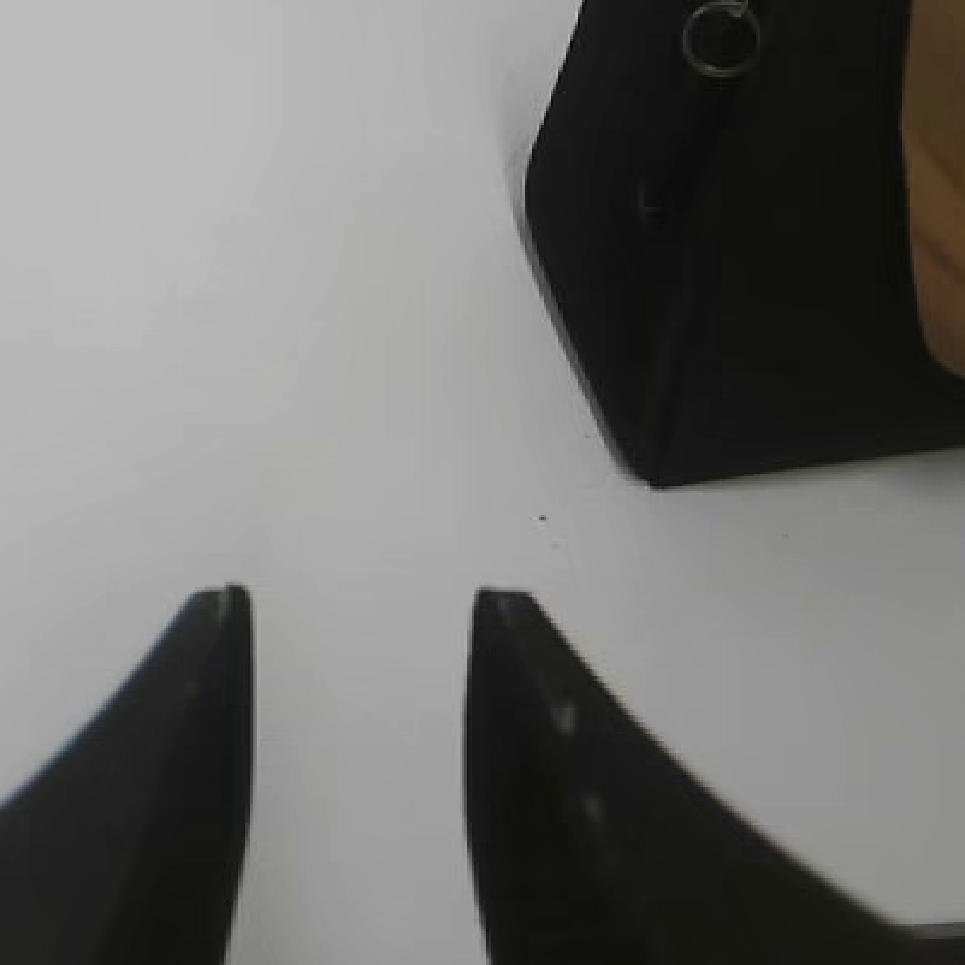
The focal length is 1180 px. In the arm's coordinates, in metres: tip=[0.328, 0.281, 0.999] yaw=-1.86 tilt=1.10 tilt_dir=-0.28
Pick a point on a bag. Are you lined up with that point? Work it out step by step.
Bag: pixel (768, 256)
Spot straight below the gripper: below the image
Offset right in the image ≈ 0.125 m
Offset up in the image ≈ 0.216 m
Image right, in the arm's axes = (cos(yaw), sin(yaw)) = (cos(-1.86), sin(-1.86)) = (-0.285, -0.958)
Image up, in the arm's axes = (-sin(yaw), cos(yaw)) = (0.958, -0.285)
Move = offset right * image right + offset up * image up = 0.125 * (-0.285, -0.958) + 0.216 * (0.958, -0.285) = (0.171, -0.181) m
Goal = tip + move = (0.328, 0.281) + (0.171, -0.181) = (0.499, 0.100) m
Distance to move = sqrt(0.171^2 + (-0.181)^2) = 0.249 m
Lined up (within 0.02 m)? 0.249 >= 0.02, so no
